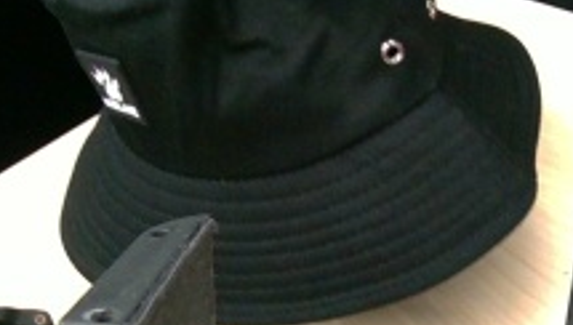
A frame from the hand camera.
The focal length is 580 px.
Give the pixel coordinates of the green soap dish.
I can't find the green soap dish in this picture.
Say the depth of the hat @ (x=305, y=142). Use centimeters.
23.3 cm.
